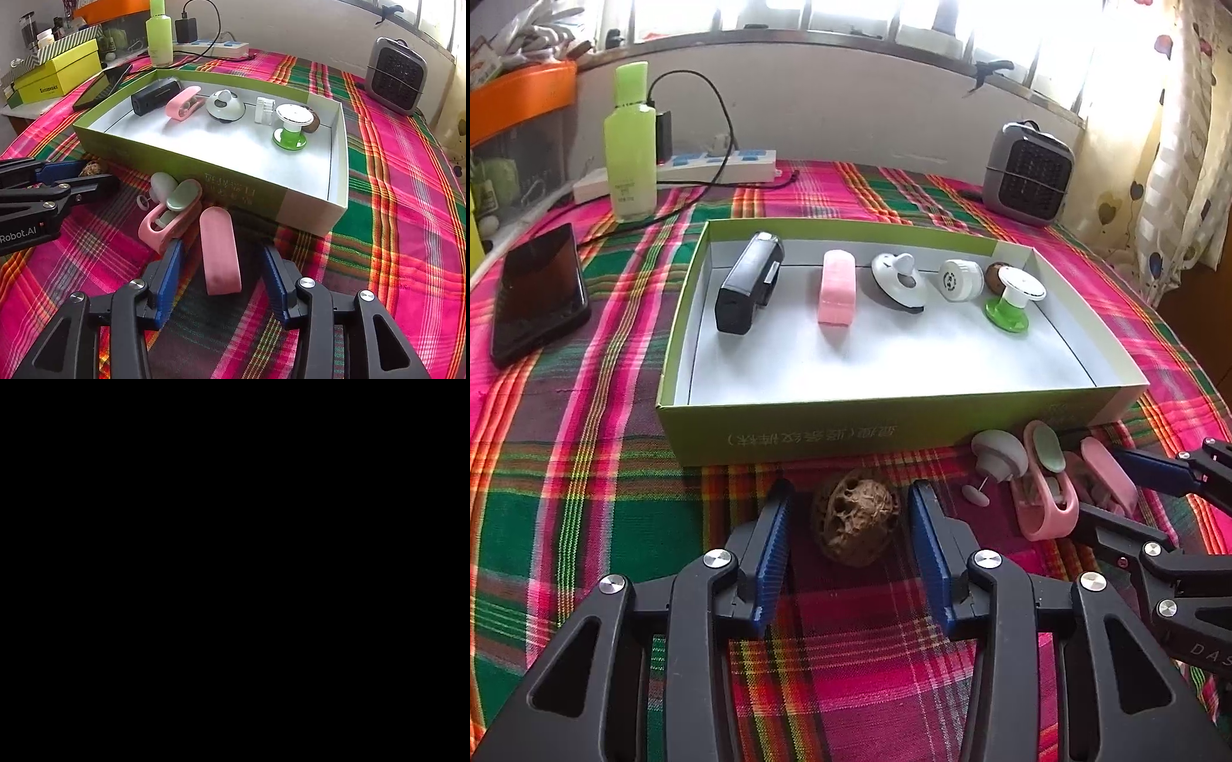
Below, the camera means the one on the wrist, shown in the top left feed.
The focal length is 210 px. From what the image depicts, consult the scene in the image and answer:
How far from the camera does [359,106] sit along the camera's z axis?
0.273 metres

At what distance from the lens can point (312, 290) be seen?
70mm

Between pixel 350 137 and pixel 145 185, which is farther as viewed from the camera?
pixel 350 137

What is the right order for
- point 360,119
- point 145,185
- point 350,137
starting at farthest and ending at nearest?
point 360,119
point 350,137
point 145,185

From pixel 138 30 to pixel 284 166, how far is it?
0.642 m

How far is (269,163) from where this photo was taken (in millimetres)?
173

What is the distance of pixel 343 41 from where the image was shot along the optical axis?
15.82 inches

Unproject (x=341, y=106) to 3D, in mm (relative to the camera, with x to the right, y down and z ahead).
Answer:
(114, -86, 183)

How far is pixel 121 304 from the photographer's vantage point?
0.191 ft

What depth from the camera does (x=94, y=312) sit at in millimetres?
55

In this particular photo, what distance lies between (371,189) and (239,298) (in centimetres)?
14.7

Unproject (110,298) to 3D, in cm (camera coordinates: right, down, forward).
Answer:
(-4.7, 4.3, 6.3)

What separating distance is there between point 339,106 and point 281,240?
0.527ft

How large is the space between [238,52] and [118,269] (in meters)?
0.441

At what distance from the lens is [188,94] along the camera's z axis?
205 millimetres

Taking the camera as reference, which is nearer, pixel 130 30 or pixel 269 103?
pixel 269 103

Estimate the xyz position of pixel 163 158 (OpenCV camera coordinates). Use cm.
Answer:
(-4.7, -2.1, 13.3)

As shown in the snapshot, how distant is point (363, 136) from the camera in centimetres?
21.5

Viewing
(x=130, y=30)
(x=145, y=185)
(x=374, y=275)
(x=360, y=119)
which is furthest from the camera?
(x=130, y=30)

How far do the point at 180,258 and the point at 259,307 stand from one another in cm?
5.3

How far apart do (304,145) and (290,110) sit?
0.035 m

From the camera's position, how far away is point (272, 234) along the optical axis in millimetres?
132
